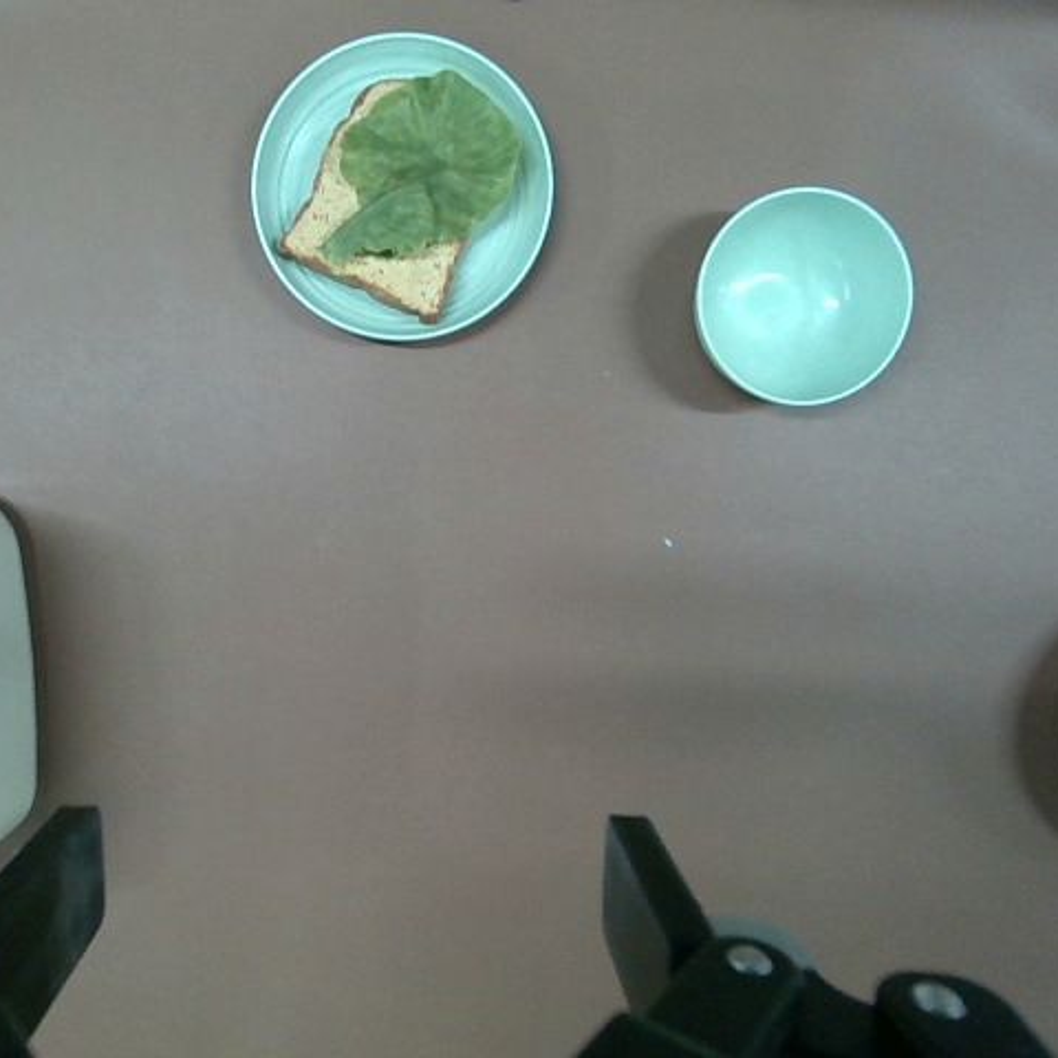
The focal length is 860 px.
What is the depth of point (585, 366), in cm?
59.0
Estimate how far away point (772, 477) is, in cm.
59.3
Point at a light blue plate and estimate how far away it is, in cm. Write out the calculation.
Position in the image: (505, 243)
Edges: (252, 187), (552, 187)
Apparent span = 552 − 252 = 300 px
Actual span ≈ 19.9 cm
Depth = focal length × actual span / apparent span = 860 × 19.9 / 300 = 57.0 cm
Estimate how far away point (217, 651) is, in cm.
60.8
